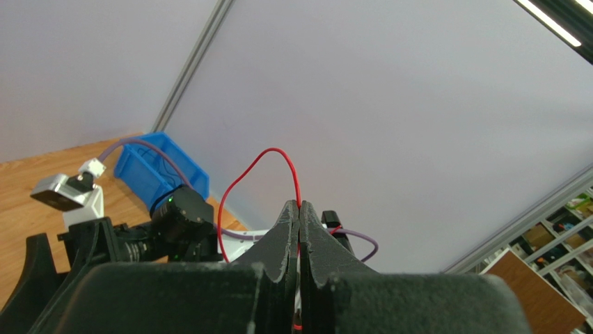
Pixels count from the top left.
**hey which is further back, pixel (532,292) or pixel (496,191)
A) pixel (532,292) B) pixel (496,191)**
A) pixel (532,292)

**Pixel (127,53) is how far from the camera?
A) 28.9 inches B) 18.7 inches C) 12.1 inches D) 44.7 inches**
A) 28.9 inches

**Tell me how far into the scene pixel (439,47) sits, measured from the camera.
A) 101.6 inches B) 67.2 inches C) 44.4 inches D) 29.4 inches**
D) 29.4 inches

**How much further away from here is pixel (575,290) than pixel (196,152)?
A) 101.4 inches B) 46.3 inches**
A) 101.4 inches

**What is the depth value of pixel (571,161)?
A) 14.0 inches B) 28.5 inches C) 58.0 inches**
B) 28.5 inches

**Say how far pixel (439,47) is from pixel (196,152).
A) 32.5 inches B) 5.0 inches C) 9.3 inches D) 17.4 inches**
A) 32.5 inches

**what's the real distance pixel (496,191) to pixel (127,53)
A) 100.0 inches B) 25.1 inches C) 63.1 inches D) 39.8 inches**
D) 39.8 inches

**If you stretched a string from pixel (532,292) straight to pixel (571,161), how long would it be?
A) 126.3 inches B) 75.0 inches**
B) 75.0 inches

